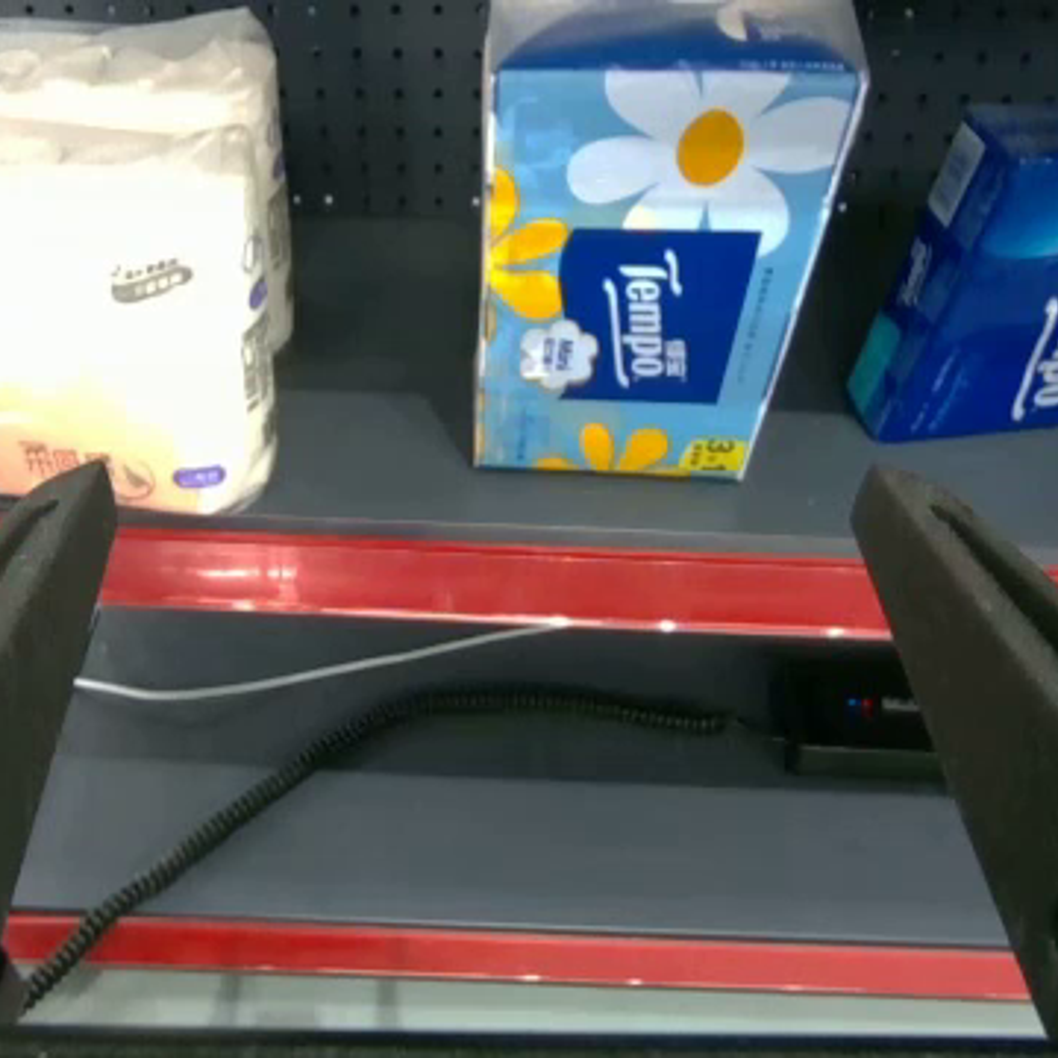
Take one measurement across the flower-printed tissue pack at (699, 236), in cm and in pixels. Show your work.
True size: about 13.1 cm
Endpoints: (485, 230), (817, 240)
Apparent size = sqrt((817 - 485)^2 + (240 - 230)^2) = 332 px
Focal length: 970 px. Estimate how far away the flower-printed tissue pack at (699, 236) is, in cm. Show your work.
Depth = focal length * true size / apparent size = 970 * 13.1 / 332 = 38.3 cm
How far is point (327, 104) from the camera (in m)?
0.593
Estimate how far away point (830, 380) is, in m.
0.532
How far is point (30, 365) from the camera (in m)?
0.417
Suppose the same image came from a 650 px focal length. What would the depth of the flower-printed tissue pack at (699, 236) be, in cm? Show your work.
Depth = focal length * true size / apparent size = 650 * 13.1 / 332 = 25.6 cm
